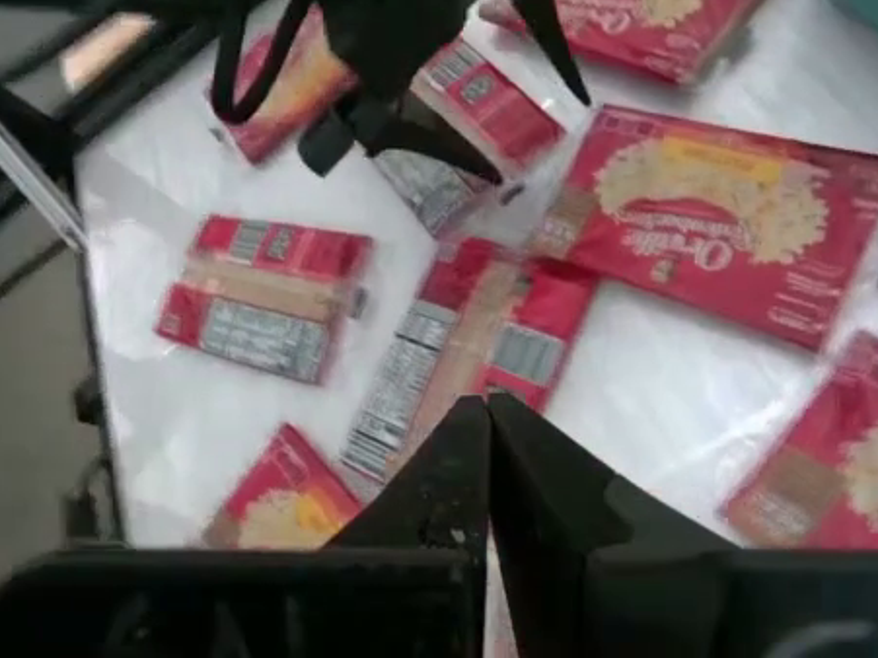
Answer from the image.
length (the packet at <713, 213>) (cm) ... 15.1
